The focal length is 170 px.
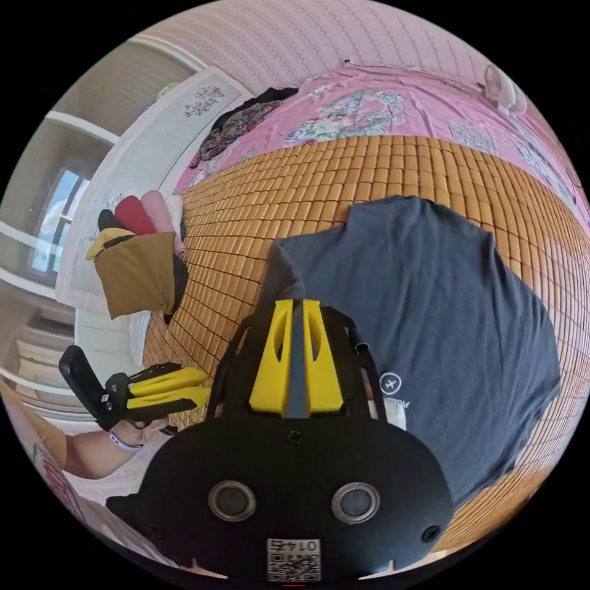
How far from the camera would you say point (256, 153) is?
41.2 cm

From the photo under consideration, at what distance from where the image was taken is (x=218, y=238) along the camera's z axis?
37.7cm

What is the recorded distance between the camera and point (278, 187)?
32.5cm

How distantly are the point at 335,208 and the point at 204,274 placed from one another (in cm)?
32.2

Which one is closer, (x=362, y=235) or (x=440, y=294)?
(x=440, y=294)

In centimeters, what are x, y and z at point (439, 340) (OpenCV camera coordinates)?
(16.4, 4.5, 15.2)

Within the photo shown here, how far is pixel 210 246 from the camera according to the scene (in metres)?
0.39

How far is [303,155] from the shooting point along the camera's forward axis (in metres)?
0.32

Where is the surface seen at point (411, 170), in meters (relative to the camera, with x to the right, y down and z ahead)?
(0.190, -0.213, 0.194)

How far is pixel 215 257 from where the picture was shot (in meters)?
0.37

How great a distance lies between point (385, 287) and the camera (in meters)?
0.19

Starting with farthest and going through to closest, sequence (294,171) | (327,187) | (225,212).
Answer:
1. (225,212)
2. (294,171)
3. (327,187)

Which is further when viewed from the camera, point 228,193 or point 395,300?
point 228,193

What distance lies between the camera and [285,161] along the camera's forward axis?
34.0 centimetres

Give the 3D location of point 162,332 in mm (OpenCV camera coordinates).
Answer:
(-428, 102, 451)

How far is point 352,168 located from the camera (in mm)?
248

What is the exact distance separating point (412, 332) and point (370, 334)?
51 mm

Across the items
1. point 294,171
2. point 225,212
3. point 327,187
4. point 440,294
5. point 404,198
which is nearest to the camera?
point 440,294

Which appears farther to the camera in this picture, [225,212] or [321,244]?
[225,212]

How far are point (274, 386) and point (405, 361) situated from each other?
173mm

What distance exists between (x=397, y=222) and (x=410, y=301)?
0.11 meters

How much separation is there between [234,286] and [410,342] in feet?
0.98

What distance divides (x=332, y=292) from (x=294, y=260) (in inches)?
3.20
